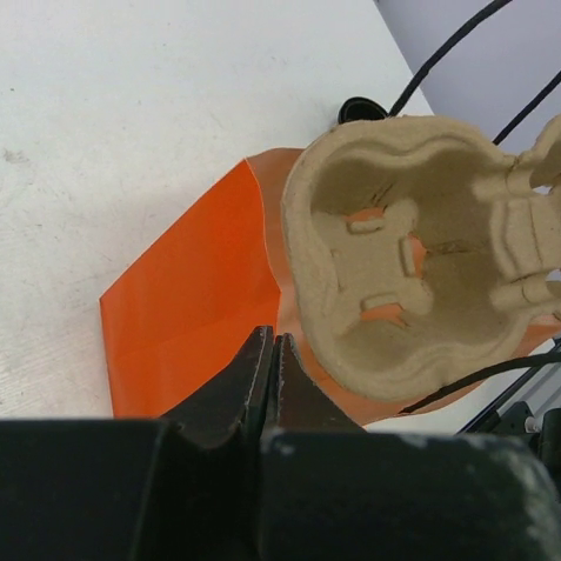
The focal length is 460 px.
the orange bag @ (186, 306) left or right of hand: Left
remaining stroke from fingertips to the orange bag @ (186, 306): 0.068 m
